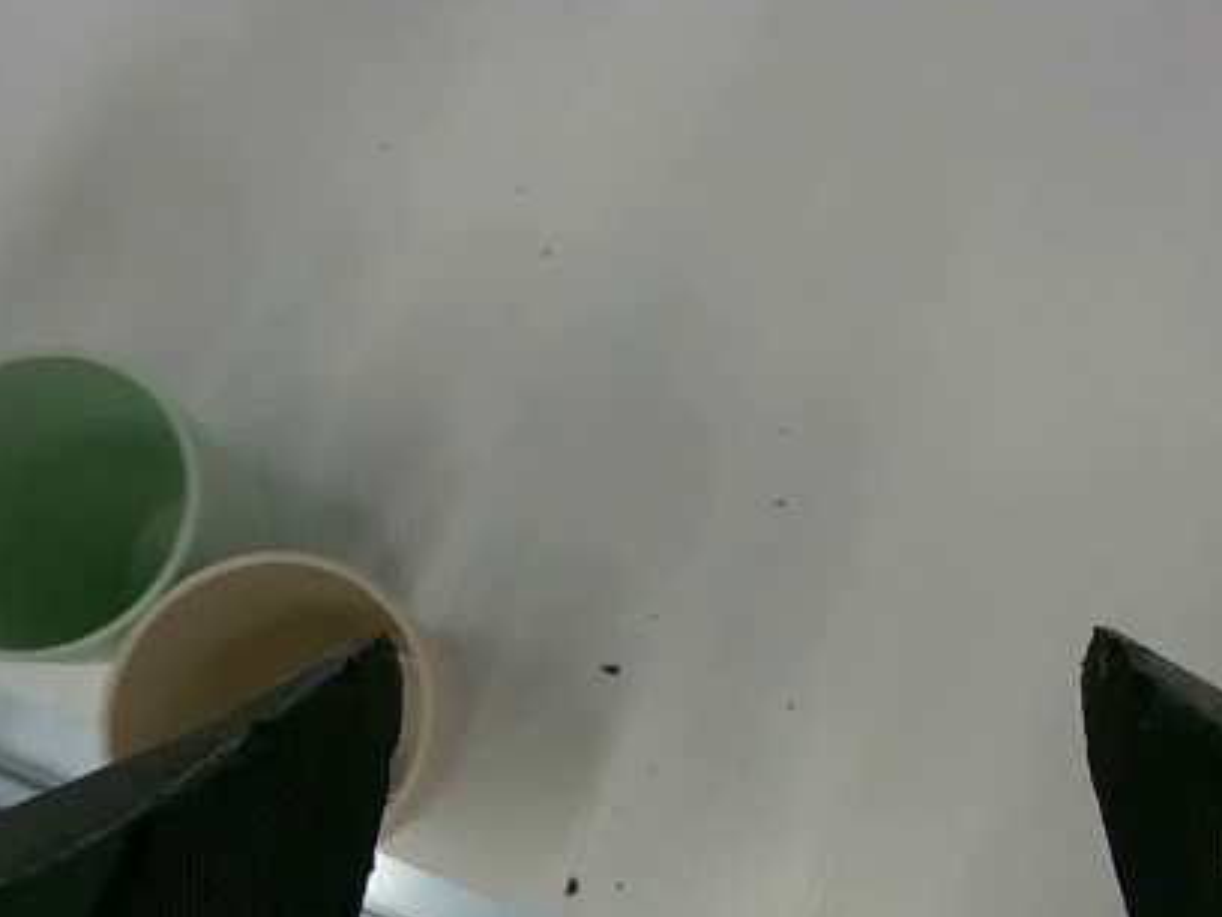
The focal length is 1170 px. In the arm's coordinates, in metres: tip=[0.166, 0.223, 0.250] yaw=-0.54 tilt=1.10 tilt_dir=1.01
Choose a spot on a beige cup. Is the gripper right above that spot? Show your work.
Beige cup: pixel (247, 621)
Where the gripper would land: (715, 735)
Error right in the image ≈ -0.124 m
Error up in the image ≈ 0.027 m
Image right, in the arm's axes = (cos(yaw), sin(yaw)) = (cos(-0.54), sin(-0.54)) = (0.858, -0.514)
Image up, in the arm's axes = (-sin(yaw), cos(yaw)) = (0.514, 0.858)
Move = error right * image right + error up * image up = -0.124 * (0.858, -0.514) + 0.027 * (0.514, 0.858) = (-0.093, 0.087) m
Target = tip + move = (0.166, 0.223) + (-0.093, 0.087) = (0.073, 0.310) m
Distance to move = sqrt((-0.093)^2 + 0.087^2) = 0.127 m
Lined up (within 0.02 m)? 0.127 >= 0.02, so no
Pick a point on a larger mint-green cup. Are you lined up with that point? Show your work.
Larger mint-green cup: pixel (52, 492)
Where the gripper would land: (715, 735)
Error right in the image ≈ -0.188 m
Error up in the image ≈ 0.066 m
Image right, in the arm's axes = (cos(yaw), sin(yaw)) = (cos(-0.54), sin(-0.54)) = (0.858, -0.514)
Image up, in the arm's axes = (-sin(yaw), cos(yaw)) = (0.514, 0.858)
Move = error right * image right + error up * image up = -0.188 * (0.858, -0.514) + 0.066 * (0.514, 0.858) = (-0.127, 0.153) m
Target = tip + move = (0.166, 0.223) + (-0.127, 0.153) = (0.039, 0.376) m
Distance to move = sqrt((-0.127)^2 + 0.153^2) = 0.199 m
Lined up (within 0.02 m)? 0.199 >= 0.02, so no
